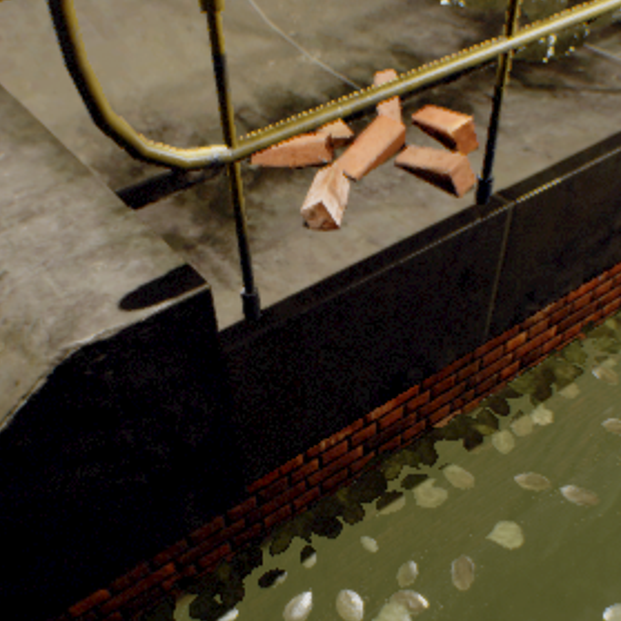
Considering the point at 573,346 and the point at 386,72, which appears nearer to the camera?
the point at 386,72

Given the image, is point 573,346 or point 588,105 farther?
point 573,346

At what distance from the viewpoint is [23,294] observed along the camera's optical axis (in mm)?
1953

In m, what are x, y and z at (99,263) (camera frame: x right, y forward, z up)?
(-0.60, 2.04, 0.12)

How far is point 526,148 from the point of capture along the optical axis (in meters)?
2.97

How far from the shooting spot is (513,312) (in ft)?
10.2

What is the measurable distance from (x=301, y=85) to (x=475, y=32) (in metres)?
0.94

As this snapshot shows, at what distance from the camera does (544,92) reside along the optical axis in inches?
131

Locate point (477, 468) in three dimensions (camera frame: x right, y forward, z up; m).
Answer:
(0.96, 4.03, -0.93)

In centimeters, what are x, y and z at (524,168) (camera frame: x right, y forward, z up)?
(82, 286, 52)

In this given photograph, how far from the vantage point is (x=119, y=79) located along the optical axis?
3176mm

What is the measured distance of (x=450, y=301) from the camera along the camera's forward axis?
2.77 metres

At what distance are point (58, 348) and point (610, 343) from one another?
3018mm

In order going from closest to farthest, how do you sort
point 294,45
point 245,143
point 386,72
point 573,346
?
point 245,143 → point 386,72 → point 294,45 → point 573,346

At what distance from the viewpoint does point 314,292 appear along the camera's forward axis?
7.68ft

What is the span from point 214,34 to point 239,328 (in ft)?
2.77

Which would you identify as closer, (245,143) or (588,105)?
(245,143)

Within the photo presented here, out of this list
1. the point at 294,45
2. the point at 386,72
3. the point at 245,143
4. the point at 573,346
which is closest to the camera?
the point at 245,143

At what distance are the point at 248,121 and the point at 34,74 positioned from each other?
36.5 inches

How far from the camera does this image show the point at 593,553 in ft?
20.7

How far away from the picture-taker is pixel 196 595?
291 centimetres

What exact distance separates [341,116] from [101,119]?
0.69 metres

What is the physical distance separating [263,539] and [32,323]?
61.0 inches
